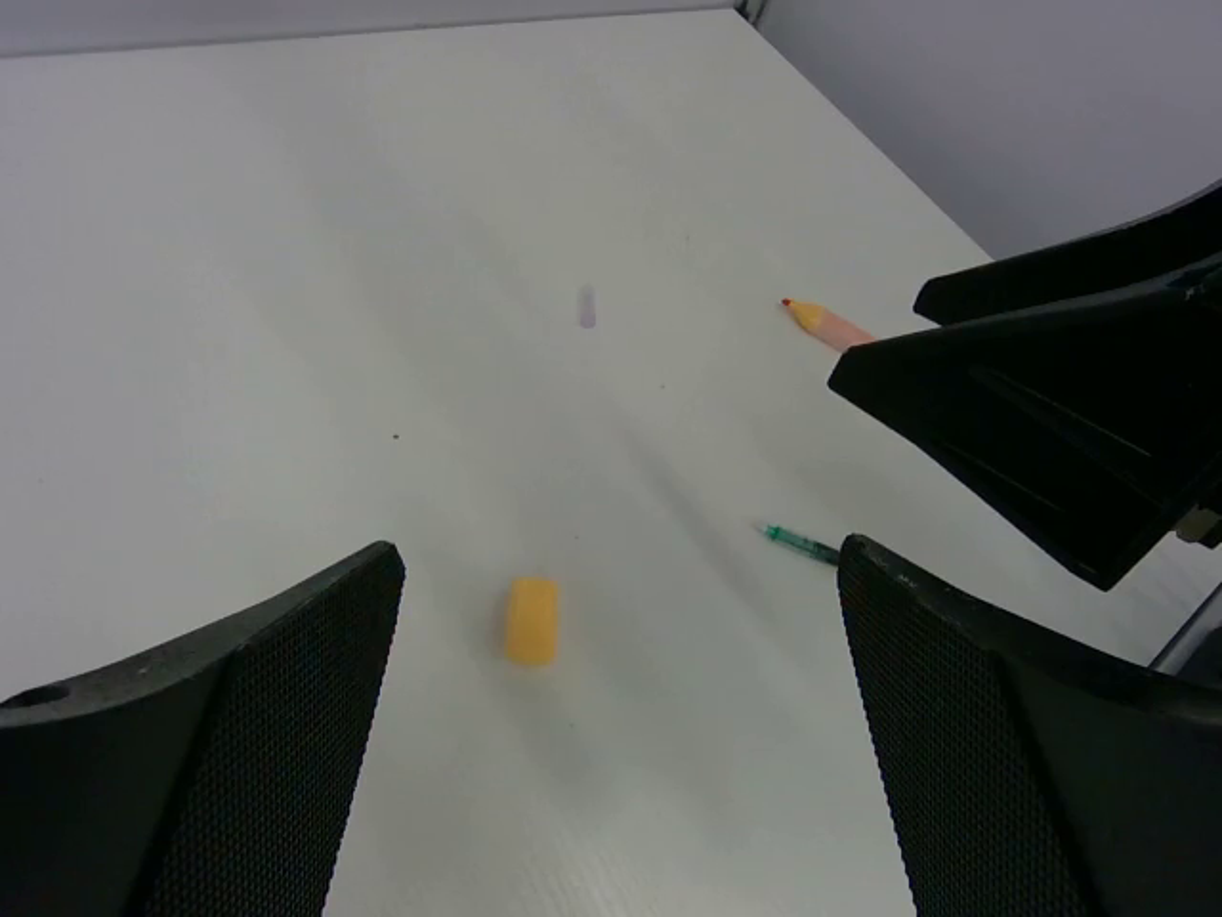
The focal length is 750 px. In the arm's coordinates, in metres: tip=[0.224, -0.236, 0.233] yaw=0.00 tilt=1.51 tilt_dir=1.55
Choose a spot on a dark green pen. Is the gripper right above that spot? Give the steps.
Dark green pen: pixel (774, 533)
Spot straight below the gripper: (476, 792)
Error right in the image ≈ 0.156 m
Error up in the image ≈ 0.149 m
Image right, in the arm's axes = (cos(yaw), sin(yaw)) = (cos(0.00), sin(0.00)) = (1.000, 0.000)
Image up, in the arm's axes = (-sin(yaw), cos(yaw)) = (0.000, 1.000)
Move = error right × image right + error up × image up = 0.156 × (1.000, 0.000) + 0.149 × (0.000, 1.000) = (0.156, 0.149) m
Target = tip + move = (0.224, -0.236) + (0.156, 0.149) = (0.380, -0.087) m
Distance to move = √(0.156² + 0.149²) = 0.216 m
Lined up (within 0.02 m)? 0.216 ≥ 0.02, so no
